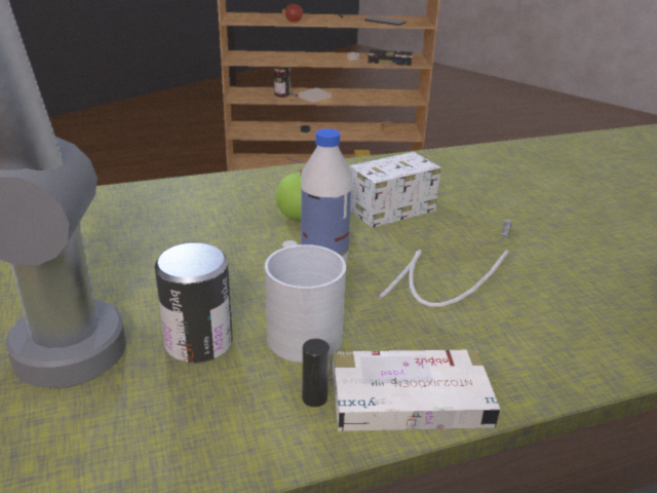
In this picture, how far from the camera is the mug located at (x=304, y=304)?
(a) 115.1 cm (b) 64.9 cm
b
What is the depth value of the bottle located at (x=326, y=196)?
(a) 79.5 cm (b) 45.0 cm
a
Farther one, the box located at (x=394, y=188) or the point at (x=486, y=465)?
(a) the box located at (x=394, y=188) (b) the point at (x=486, y=465)
b
which one closer to camera, the point at (x=100, y=192) or the point at (x=88, y=254)?
(a) the point at (x=88, y=254) (b) the point at (x=100, y=192)
a
Distance of the point at (x=468, y=364) from the lens?
(a) 20.7 cm (b) 65.5 cm (c) 44.6 cm (d) 30.3 cm
b
Give me the range from the camera to the point at (x=309, y=393).
(a) 23.7 cm (b) 101.1 cm (c) 38.4 cm (d) 62.3 cm
d
